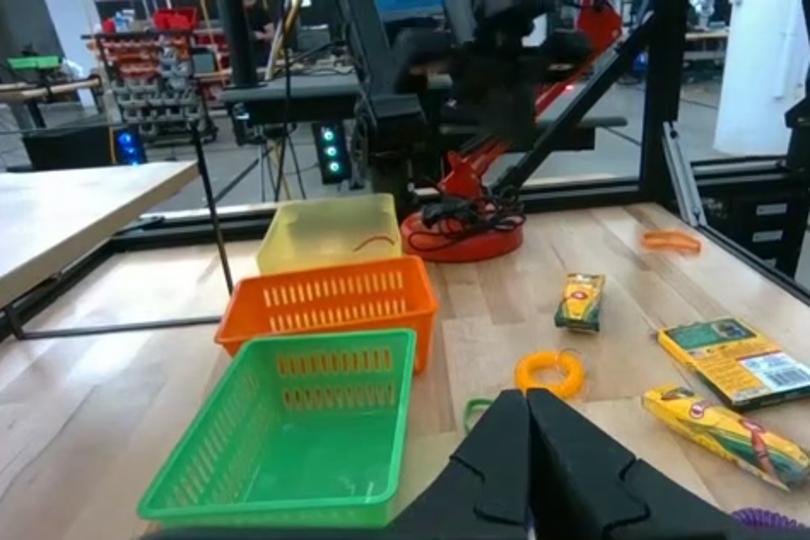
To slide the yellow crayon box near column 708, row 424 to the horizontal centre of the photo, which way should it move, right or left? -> left
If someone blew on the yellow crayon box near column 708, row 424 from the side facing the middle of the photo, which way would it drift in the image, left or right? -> right
